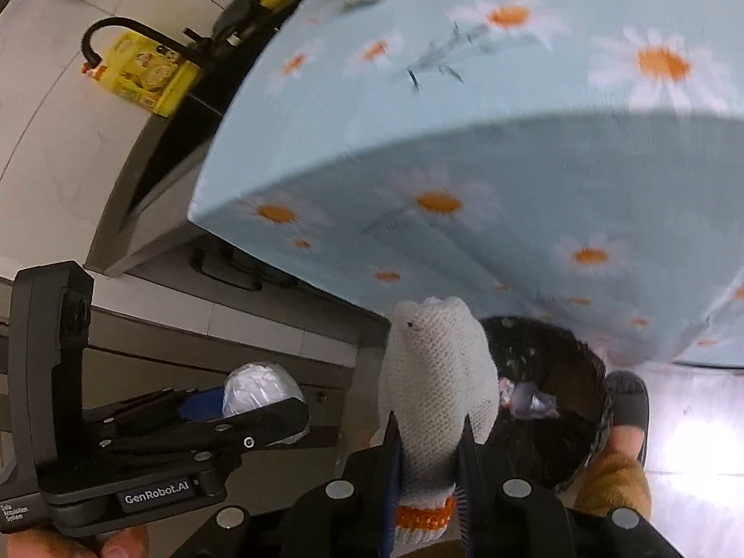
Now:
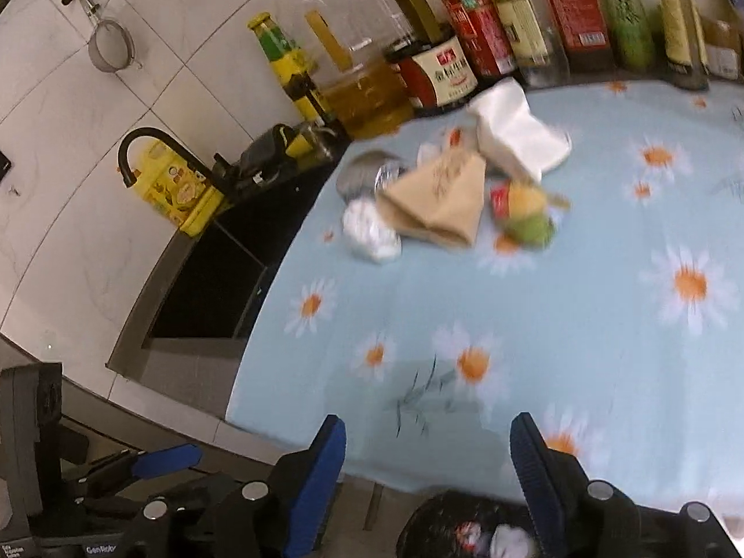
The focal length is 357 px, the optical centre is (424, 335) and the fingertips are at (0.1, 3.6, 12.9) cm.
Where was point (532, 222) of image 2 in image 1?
out of view
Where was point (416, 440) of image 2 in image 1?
[447, 89]
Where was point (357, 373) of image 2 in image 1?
[352, 76]
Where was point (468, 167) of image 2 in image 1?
out of view
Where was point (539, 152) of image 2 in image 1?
out of view
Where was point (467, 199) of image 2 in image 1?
out of view
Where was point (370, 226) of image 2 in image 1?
out of view
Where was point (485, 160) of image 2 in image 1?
out of view
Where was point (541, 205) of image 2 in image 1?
out of view
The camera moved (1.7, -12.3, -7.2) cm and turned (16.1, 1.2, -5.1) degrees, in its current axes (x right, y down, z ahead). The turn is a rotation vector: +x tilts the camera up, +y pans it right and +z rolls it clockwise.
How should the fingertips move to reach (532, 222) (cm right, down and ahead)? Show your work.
Same point in image 1: out of view, so can't triangulate
Depth ≈ 22.4 cm
Right of the camera ≈ 7.3 cm
Down from the camera ≈ -7.6 cm
From the fingertips = (right, down, depth) − fingertips = (7.3, -7.6, 22.4) − (0.1, 3.6, 12.9) = (7.2, -11.2, 9.5) cm
If I closed now, would that point be between the fingertips? no
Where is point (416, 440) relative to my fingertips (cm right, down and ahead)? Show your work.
Same point in image 1: (447, 89)
Lens distortion: too large to triangulate
Depth ≈ 21.0 cm
Right of the camera ≈ -0.5 cm
Down from the camera ≈ 6.4 cm
From the fingertips = (right, down, depth) − fingertips = (-0.5, 6.4, 21.0) − (0.1, 3.6, 12.9) = (-0.6, 2.8, 8.1) cm
If I closed now, would that point be between the fingertips? no
